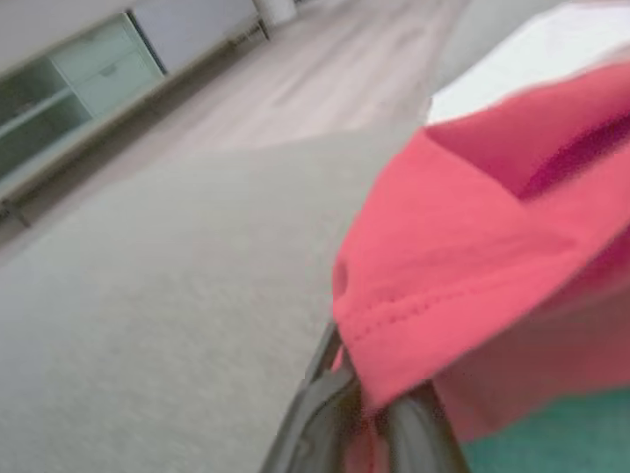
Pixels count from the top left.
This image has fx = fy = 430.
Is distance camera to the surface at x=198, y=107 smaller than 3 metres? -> yes
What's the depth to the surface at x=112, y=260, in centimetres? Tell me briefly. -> The surface at x=112, y=260 has a depth from the camera of 31.5 centimetres.
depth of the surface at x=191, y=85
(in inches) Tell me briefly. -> The estimated depth of the surface at x=191, y=85 from the camera is 109.0 inches.
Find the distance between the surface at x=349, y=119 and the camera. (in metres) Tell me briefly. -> The range from the camera to the surface at x=349, y=119 is 1.396 metres.
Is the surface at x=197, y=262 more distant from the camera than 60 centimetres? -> no
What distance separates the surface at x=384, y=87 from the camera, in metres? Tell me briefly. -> The camera sees the surface at x=384, y=87 at a depth of 1.509 metres.
